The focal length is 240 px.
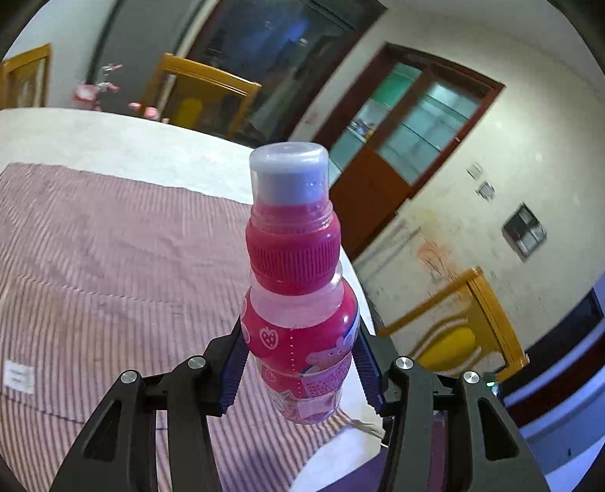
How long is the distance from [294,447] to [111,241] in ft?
1.148

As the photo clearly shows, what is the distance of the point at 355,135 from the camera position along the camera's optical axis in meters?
2.639

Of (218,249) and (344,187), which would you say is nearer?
(218,249)

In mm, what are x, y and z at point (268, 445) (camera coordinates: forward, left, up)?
(190, 37, -217)

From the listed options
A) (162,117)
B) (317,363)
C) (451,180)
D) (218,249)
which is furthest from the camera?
(451,180)

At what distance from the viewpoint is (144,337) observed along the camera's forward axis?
202 millimetres

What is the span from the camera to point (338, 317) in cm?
8.8

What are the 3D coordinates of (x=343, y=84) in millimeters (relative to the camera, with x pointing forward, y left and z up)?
(2290, -485, 1897)

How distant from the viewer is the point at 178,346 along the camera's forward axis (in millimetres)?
220

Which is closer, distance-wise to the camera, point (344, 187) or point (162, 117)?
point (162, 117)

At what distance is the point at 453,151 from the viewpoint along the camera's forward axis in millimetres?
1395

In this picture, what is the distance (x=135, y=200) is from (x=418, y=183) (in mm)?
1787

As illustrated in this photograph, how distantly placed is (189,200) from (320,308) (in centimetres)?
39.0

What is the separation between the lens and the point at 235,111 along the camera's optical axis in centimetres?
76.2

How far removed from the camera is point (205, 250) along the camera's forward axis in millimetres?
339

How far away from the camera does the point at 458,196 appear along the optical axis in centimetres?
135.9

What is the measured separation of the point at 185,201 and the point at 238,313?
22.8cm

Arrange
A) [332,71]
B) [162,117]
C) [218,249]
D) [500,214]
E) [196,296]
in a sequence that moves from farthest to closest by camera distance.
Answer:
[332,71] > [500,214] > [162,117] > [218,249] > [196,296]

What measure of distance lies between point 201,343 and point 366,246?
184.5 cm

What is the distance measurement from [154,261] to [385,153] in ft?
7.588

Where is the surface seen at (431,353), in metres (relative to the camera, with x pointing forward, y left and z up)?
(0.680, -0.452, -0.368)

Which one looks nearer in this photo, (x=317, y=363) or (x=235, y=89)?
(x=317, y=363)

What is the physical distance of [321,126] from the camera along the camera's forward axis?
2656 mm
